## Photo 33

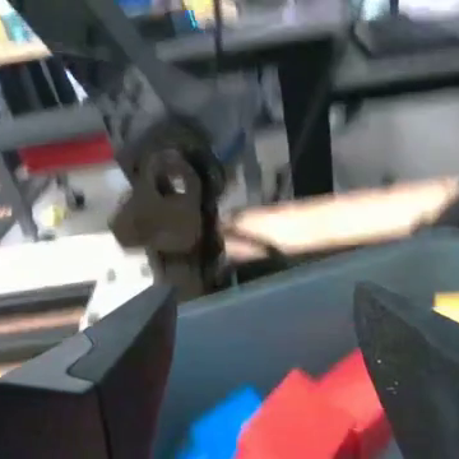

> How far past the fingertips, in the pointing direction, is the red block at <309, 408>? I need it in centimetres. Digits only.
3.9
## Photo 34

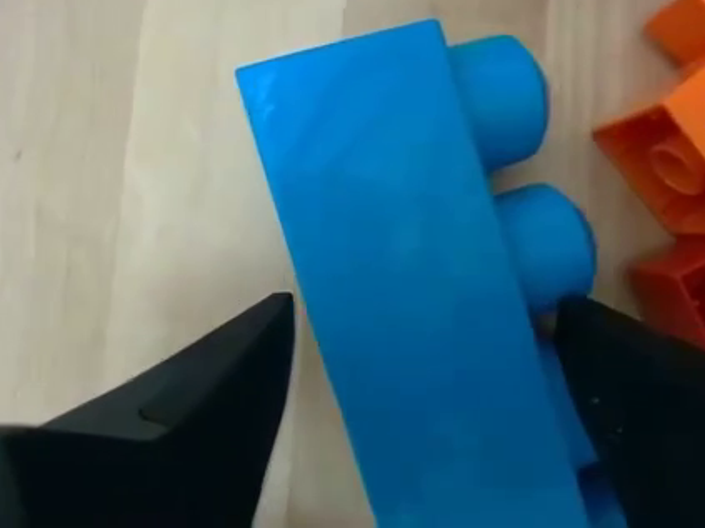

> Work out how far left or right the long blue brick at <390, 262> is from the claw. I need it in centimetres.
left 0.8
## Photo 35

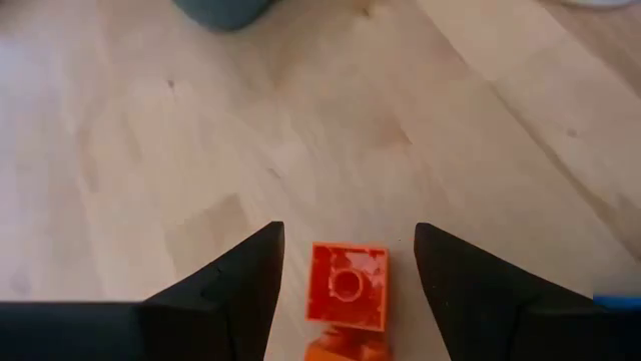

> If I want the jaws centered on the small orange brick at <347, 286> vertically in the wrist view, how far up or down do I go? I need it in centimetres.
down 2.7
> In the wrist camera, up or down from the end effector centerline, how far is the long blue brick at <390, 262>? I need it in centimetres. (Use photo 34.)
up 2.2
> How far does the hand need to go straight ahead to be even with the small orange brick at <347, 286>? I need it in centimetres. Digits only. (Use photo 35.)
1.1
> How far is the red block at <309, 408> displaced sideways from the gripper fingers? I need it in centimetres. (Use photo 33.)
right 2.3
